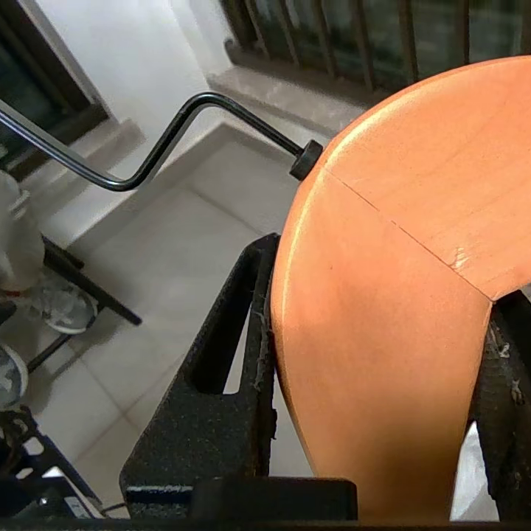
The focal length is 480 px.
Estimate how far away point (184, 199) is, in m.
1.600
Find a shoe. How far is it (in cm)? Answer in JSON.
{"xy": [66, 307], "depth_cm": 118.2}
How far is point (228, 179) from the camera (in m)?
1.598
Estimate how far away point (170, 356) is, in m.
1.243
